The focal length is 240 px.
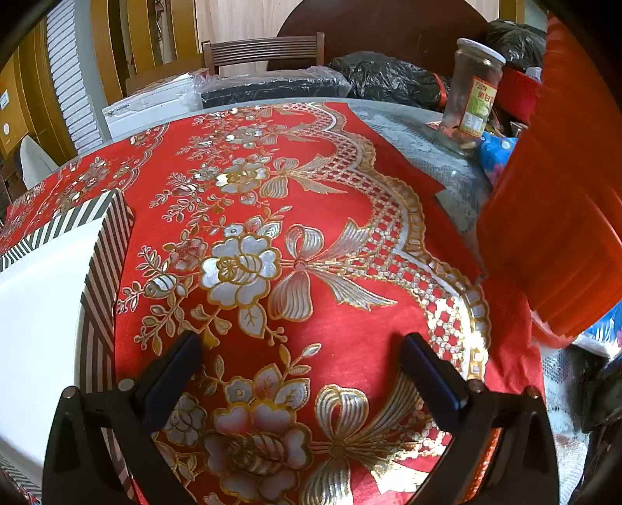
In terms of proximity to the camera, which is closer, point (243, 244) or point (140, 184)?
point (243, 244)

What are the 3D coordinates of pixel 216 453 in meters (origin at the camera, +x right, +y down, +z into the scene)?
(-0.039, 0.087, 0.080)

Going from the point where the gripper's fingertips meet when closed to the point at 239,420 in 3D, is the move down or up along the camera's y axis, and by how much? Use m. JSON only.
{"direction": "down", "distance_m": 0.036}

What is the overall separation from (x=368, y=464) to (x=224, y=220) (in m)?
0.176

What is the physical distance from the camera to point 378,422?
0.090 meters

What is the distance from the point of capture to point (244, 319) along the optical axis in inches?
4.83

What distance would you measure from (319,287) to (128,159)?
33.6 cm

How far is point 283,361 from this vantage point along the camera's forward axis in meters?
0.110

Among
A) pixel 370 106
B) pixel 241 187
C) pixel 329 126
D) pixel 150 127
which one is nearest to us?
pixel 241 187

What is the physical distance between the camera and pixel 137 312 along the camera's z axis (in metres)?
0.122

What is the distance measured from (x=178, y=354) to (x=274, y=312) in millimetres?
56

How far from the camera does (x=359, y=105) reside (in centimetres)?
36.3

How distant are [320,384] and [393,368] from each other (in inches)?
1.51

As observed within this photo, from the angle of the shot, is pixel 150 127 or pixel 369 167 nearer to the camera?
pixel 369 167

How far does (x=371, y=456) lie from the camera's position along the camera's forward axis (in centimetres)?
8.0

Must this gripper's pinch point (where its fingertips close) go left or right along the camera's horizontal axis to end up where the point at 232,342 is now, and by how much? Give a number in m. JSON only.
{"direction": "left", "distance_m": 0.036}

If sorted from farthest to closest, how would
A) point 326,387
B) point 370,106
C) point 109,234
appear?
point 370,106 → point 109,234 → point 326,387

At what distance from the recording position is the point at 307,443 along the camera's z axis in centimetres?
8.5

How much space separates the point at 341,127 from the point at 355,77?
347 mm

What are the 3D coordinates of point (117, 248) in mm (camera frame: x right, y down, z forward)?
(-133, -13, 136)

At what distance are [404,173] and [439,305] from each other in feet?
0.453

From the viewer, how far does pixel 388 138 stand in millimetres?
275

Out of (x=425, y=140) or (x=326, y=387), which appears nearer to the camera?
(x=326, y=387)

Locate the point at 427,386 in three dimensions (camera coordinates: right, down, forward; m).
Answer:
(0.051, 0.049, 0.077)

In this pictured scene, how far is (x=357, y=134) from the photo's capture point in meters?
0.259

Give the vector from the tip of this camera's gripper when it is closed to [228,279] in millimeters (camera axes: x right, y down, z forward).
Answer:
(-44, -29, 8)

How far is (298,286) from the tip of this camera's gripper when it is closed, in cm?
2.6
